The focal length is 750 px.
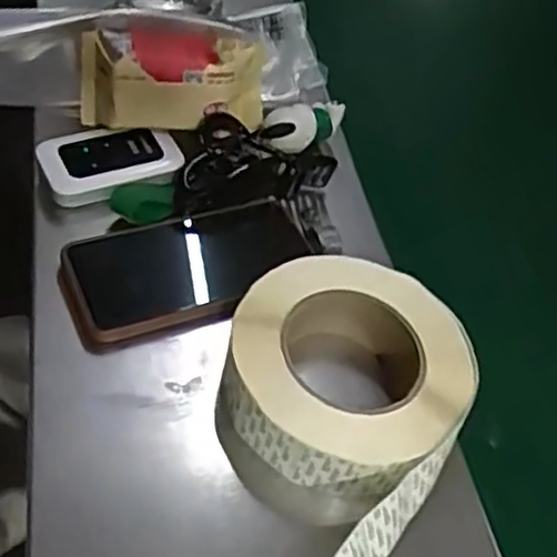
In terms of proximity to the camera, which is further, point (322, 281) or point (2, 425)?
point (2, 425)

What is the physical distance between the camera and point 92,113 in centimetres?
55.5

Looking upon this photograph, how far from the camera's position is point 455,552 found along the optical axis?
0.40 m

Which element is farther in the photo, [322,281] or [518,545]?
[518,545]

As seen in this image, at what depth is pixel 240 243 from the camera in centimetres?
52.6

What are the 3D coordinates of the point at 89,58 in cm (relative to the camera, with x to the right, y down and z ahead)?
(-13.5, -15.6, 52.6)

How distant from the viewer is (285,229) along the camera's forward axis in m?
0.53

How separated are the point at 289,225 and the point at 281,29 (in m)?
0.17

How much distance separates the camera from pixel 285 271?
448 millimetres

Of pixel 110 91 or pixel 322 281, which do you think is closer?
pixel 322 281

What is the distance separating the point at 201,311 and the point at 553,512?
0.910ft

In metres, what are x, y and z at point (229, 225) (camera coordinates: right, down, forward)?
(-0.036, -0.036, 0.523)

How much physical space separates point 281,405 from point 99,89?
29.0 cm

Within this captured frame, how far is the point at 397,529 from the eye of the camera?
38.0 centimetres

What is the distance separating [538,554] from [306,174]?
0.998 ft

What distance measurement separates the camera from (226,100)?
0.54 m

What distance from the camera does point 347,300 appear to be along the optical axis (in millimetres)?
450

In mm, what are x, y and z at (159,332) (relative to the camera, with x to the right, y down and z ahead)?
(-74, 33, 453)

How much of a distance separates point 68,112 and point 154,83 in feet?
0.31

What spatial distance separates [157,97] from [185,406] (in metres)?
0.23

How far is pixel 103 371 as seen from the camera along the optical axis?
43.0 centimetres
